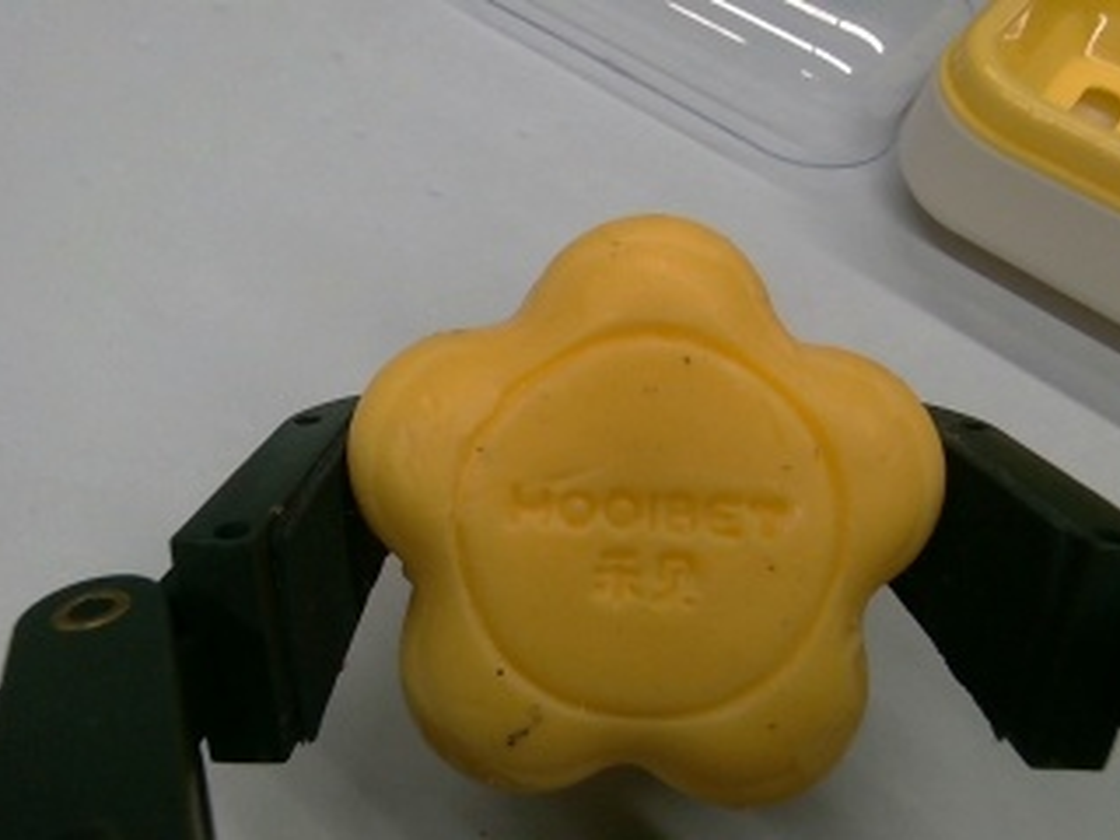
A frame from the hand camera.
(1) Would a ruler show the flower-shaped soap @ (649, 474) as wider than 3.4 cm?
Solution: Yes.
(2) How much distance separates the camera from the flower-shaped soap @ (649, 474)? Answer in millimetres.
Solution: 66 mm.
